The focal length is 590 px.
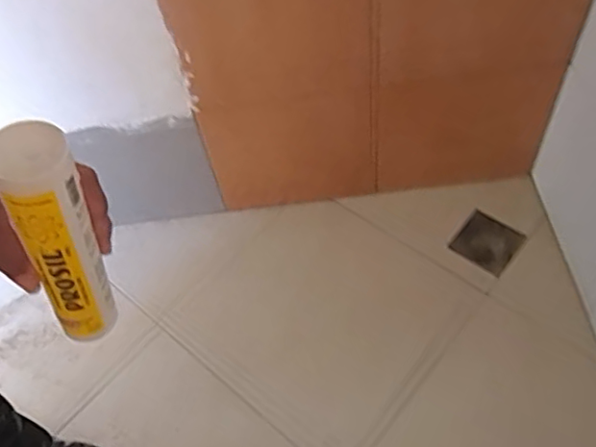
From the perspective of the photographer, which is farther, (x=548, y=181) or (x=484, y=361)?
(x=548, y=181)

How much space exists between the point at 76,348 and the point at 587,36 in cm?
106.1

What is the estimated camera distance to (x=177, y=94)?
979mm

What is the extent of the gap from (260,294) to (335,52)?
1.680 ft

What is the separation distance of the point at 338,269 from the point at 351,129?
0.969 ft

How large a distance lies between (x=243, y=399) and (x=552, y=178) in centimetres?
73.5

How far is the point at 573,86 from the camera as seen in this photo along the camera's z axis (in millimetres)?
1035

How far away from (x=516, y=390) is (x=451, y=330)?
153 mm

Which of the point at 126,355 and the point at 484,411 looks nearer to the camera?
the point at 484,411

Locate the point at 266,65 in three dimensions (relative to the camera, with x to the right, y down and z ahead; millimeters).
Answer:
(-51, -255, 945)

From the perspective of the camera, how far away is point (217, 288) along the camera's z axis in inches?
47.41

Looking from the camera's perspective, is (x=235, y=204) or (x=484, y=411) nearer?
(x=484, y=411)

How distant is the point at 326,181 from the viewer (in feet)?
4.071

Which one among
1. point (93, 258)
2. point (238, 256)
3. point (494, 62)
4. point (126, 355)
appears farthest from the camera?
point (238, 256)

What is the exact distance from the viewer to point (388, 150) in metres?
1.155

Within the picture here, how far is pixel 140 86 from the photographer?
883mm

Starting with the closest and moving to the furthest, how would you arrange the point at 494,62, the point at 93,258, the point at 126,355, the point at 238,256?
the point at 93,258, the point at 494,62, the point at 126,355, the point at 238,256

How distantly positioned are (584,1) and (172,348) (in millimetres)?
917

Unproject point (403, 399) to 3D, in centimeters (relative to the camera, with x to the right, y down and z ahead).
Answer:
(18.7, 31.2, 105.4)

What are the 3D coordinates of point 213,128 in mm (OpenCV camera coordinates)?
(-156, -176, 1080)

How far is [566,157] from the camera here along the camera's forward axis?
112.8 centimetres

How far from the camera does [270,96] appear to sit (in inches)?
39.67

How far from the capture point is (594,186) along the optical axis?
110.8 centimetres
